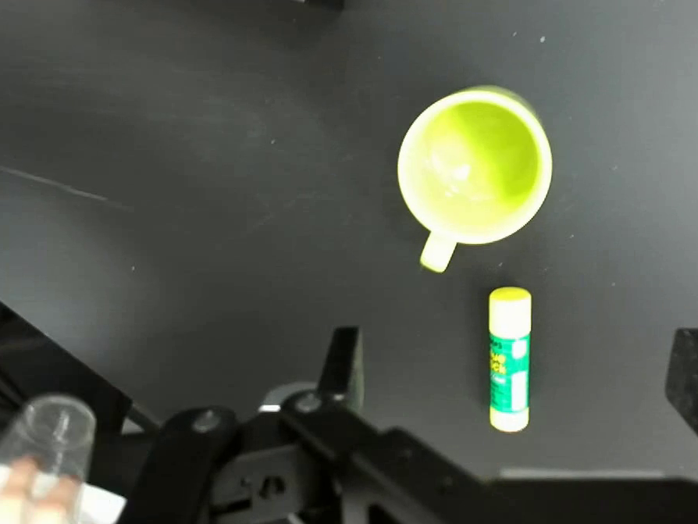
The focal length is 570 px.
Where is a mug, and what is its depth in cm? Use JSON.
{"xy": [476, 151], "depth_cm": 37.6}
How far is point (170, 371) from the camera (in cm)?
53.7
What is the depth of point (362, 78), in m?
0.41
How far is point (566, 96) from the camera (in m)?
0.39
